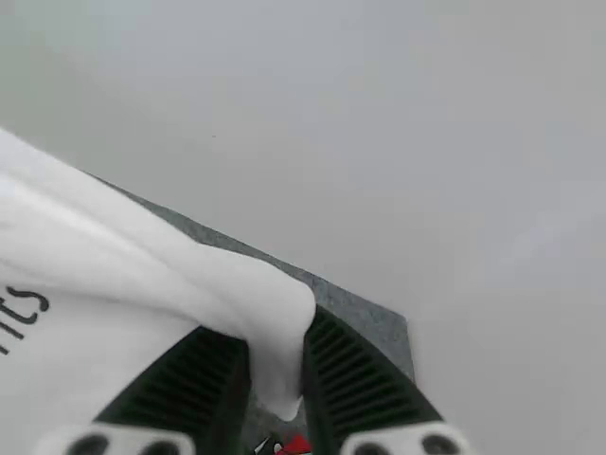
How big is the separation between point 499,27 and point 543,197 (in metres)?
0.231

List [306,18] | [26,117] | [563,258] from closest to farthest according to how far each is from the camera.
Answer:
[306,18] → [26,117] → [563,258]

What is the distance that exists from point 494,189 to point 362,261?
7.89 inches

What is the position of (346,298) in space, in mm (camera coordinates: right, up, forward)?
(49, -104, 631)

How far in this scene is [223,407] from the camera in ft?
0.286

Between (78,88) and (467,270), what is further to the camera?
(467,270)

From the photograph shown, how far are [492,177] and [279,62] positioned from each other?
0.279 meters

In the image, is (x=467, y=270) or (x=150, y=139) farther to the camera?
(x=467, y=270)

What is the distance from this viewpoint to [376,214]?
54.8 centimetres

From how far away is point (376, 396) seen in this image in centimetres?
8.9

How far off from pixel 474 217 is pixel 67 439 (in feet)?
1.777

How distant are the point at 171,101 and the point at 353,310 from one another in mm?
372

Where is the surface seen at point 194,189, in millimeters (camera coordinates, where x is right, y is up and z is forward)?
(-144, 47, 521)

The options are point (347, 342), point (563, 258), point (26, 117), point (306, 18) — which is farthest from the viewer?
point (563, 258)

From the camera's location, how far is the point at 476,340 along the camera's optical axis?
58.7cm

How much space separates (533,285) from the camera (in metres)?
0.551

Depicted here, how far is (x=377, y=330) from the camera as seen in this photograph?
0.632 metres

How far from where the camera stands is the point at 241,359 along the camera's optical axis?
104mm

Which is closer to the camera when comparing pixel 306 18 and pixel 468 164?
pixel 306 18

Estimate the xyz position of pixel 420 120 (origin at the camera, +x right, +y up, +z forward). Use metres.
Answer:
(0.114, 0.113, 0.450)

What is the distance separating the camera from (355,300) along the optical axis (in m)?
0.641

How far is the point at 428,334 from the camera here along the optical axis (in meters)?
0.655

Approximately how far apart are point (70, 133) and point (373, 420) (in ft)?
1.621
